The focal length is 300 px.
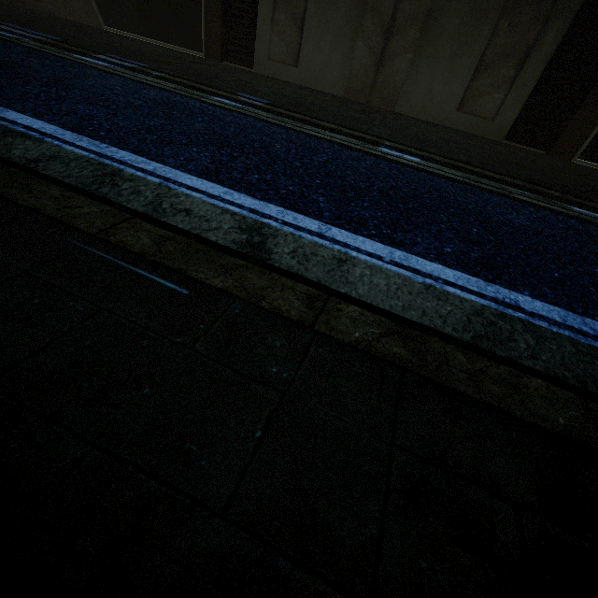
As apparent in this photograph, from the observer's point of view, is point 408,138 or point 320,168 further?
point 408,138

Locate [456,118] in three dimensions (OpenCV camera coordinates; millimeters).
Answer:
(4410, -5064, 8375)

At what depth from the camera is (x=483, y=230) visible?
2828mm

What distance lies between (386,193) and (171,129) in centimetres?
246

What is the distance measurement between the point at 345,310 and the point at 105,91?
188 inches

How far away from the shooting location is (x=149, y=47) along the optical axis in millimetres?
9008

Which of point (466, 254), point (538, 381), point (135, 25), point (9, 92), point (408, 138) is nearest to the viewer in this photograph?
point (538, 381)

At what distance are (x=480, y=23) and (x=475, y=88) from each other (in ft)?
4.27

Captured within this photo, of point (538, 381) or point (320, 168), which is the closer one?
point (538, 381)

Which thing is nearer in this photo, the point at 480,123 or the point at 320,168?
the point at 320,168

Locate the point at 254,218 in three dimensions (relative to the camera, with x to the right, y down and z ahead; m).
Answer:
(-0.31, -0.57, 2.11)

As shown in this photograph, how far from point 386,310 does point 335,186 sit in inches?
69.2

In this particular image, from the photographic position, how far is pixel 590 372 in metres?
1.57

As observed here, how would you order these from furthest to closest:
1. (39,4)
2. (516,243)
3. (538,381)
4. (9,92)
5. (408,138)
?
(39,4), (408,138), (9,92), (516,243), (538,381)

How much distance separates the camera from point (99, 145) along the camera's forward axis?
2.56 metres

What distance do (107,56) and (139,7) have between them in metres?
5.94

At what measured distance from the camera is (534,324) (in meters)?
1.78

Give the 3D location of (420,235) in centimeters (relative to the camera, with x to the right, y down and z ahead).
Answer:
(99, -51, 244)

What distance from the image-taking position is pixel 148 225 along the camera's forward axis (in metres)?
1.74

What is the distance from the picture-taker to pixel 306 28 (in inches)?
334

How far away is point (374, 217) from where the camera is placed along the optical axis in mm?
2547

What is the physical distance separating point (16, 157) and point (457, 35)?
9765 mm

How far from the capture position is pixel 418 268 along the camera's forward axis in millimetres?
2018
